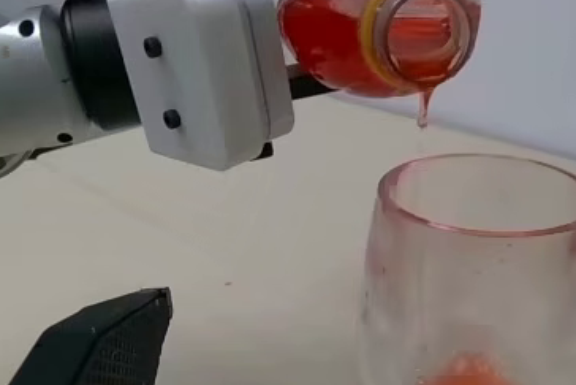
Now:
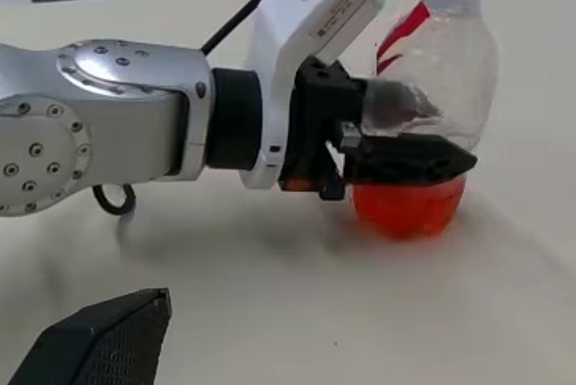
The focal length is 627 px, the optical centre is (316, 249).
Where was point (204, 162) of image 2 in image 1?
moved
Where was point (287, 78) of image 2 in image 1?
moved
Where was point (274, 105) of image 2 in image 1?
moved
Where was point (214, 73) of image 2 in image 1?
moved
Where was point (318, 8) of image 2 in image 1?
moved
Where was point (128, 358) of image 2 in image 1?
on the gripper
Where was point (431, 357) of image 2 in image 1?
out of view
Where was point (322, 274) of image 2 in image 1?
out of view
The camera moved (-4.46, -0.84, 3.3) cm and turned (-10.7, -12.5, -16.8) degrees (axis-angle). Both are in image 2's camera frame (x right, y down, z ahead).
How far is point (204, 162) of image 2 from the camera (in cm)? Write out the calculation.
Match in image 1: it moved, so can't triangulate
Depth ≈ 28.6 cm
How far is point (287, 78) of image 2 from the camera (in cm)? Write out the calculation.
Match in image 1: it moved, so can't triangulate
Depth ≈ 27.3 cm
